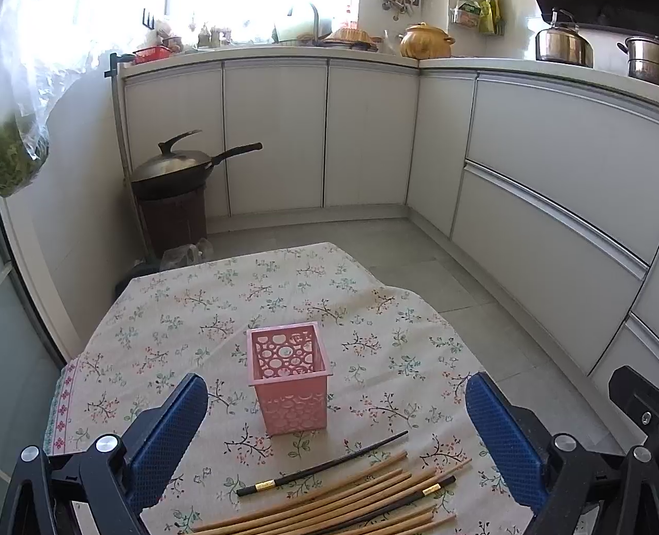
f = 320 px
- greater camera distance (the pink holder @ column 289, row 378, pixel column 593, row 206): pixel column 593, row 206
- greater camera distance (pixel column 433, row 110, the flowered tablecloth @ column 173, row 323): pixel column 433, row 110
- greater camera distance (pixel column 411, row 123, pixel column 263, row 336): pixel column 411, row 123
- greater camera distance (pixel column 213, row 242, pixel column 420, row 523): pixel column 213, row 242
- depth at pixel column 294, row 103 (mm): 1131
